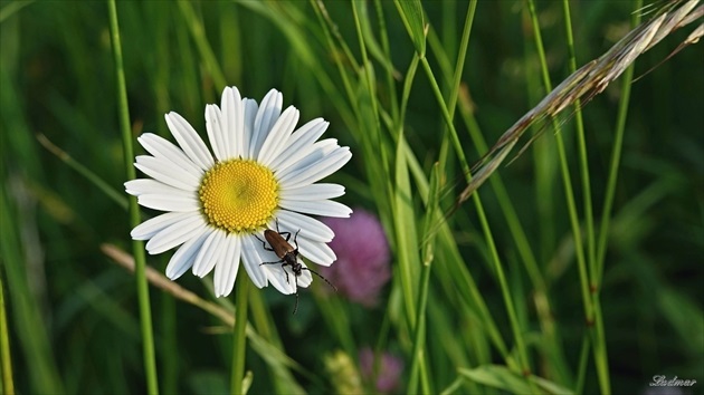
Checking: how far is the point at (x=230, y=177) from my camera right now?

25.7 centimetres

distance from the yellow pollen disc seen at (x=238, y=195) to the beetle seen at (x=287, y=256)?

1.5 centimetres

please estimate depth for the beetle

25.2 centimetres

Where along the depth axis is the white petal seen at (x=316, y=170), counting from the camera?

25.4 centimetres

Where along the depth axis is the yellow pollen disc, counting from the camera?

25.5 centimetres

